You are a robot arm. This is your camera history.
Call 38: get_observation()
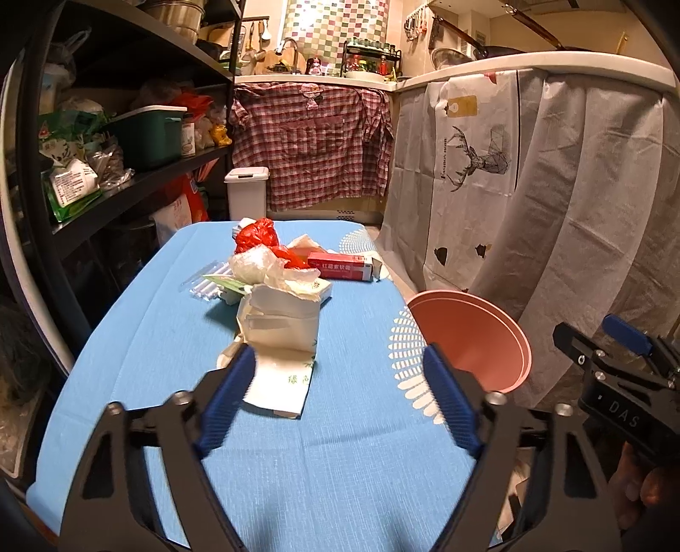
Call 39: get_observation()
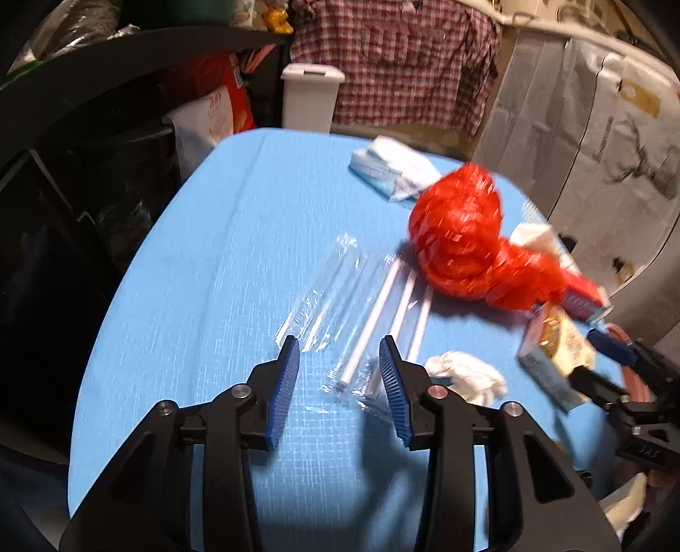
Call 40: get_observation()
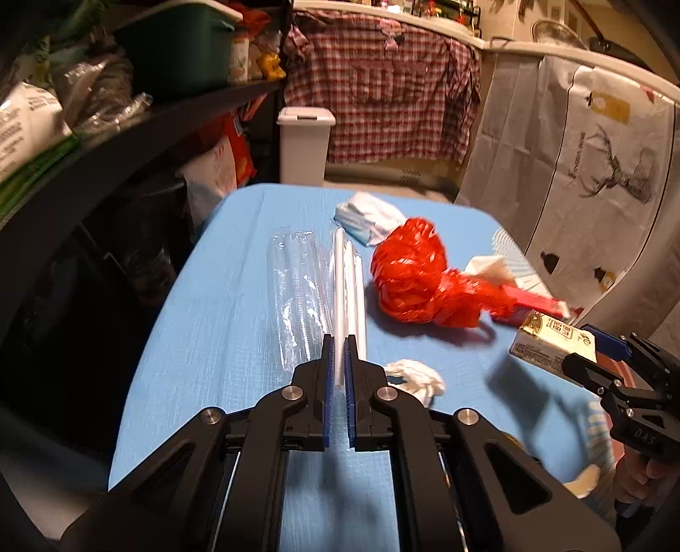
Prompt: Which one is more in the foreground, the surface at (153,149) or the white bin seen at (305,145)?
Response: the surface at (153,149)

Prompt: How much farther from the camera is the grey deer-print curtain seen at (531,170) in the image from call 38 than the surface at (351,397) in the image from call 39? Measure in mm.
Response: 253 mm

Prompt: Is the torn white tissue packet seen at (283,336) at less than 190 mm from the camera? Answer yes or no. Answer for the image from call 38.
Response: no

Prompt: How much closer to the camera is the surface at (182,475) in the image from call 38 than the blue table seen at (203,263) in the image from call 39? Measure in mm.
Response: 114 mm

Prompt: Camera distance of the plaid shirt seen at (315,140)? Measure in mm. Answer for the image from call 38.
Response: 1167 mm

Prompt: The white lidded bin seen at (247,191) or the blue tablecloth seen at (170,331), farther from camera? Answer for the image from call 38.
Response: the white lidded bin

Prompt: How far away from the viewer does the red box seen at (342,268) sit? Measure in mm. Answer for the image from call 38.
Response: 423 mm

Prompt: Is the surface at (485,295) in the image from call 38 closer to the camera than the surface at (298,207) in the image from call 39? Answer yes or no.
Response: no

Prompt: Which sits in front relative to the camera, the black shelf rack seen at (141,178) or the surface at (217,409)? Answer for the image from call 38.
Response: the surface at (217,409)

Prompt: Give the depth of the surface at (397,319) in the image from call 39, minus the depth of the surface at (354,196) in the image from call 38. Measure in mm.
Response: -1168 mm

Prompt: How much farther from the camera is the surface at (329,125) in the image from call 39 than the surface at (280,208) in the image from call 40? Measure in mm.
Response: 436 mm

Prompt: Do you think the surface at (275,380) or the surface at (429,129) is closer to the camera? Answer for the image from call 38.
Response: the surface at (275,380)

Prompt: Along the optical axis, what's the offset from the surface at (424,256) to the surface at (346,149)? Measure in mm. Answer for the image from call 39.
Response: 137 mm

